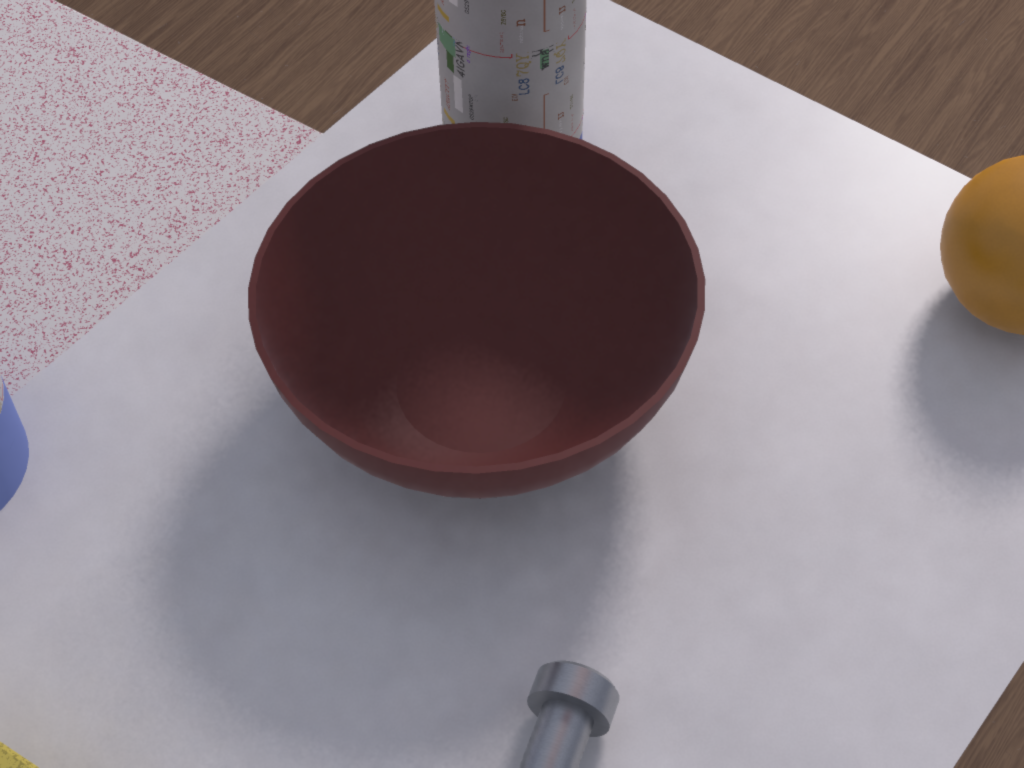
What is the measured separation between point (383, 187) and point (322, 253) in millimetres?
39

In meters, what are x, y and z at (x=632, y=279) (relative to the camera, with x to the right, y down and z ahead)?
(0.050, -0.043, 0.685)

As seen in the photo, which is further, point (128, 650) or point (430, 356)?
point (430, 356)

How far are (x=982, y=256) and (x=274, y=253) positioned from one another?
0.933 ft

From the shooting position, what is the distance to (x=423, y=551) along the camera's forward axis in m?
0.643

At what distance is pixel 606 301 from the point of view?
694mm

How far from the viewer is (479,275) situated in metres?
0.714

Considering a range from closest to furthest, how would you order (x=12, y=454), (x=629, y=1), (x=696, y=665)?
(x=696, y=665) < (x=12, y=454) < (x=629, y=1)

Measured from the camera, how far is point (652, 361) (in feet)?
2.172

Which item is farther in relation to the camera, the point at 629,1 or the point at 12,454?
the point at 629,1

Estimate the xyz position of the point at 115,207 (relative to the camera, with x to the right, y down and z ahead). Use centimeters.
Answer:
(-18.2, -8.1, 75.6)

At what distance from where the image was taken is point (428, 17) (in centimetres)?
191.0

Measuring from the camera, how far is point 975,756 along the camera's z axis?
1355mm

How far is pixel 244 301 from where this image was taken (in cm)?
72.1

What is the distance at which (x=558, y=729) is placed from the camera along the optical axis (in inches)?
22.46

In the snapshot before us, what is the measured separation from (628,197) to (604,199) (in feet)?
0.044

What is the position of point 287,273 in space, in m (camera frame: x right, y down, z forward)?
(-0.091, -0.045, 0.665)

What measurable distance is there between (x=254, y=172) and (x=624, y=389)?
219 millimetres

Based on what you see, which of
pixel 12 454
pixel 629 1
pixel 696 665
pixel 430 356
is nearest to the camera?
pixel 696 665

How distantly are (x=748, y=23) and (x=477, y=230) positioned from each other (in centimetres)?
126.9

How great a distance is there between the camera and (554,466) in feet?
1.936

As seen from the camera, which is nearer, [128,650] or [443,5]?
[128,650]

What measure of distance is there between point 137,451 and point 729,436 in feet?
0.795
